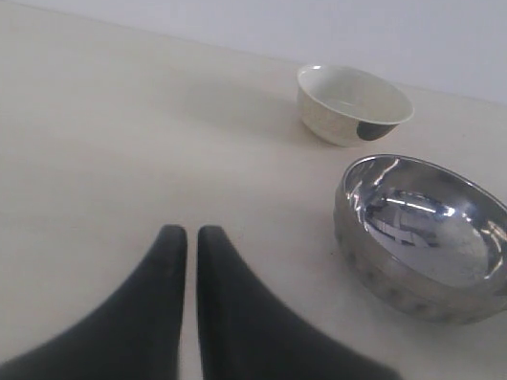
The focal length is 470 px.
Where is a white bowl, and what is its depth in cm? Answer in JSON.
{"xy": [354, 106], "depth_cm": 54.1}
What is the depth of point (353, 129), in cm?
45.4
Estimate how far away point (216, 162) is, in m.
0.439
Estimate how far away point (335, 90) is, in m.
0.546
